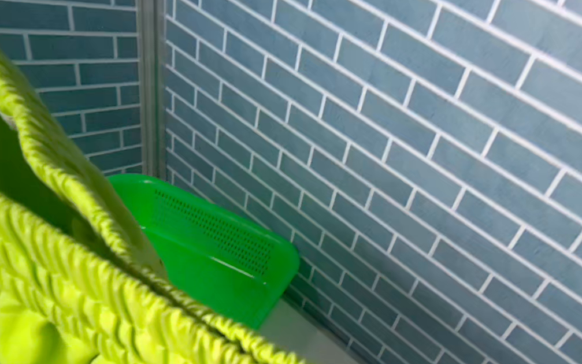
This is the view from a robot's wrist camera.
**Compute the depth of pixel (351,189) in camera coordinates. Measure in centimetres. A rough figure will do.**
Somewhere near 64 centimetres.

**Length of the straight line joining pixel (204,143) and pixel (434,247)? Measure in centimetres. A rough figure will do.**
Just about 51 centimetres.

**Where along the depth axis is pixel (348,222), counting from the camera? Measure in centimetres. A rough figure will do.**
Looks like 66 centimetres.

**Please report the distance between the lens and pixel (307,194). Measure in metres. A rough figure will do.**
Pixel (307,194) sits about 0.71 metres away.

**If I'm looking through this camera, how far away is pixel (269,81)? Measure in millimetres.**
Looks like 703 millimetres.

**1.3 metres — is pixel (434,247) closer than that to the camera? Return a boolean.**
true

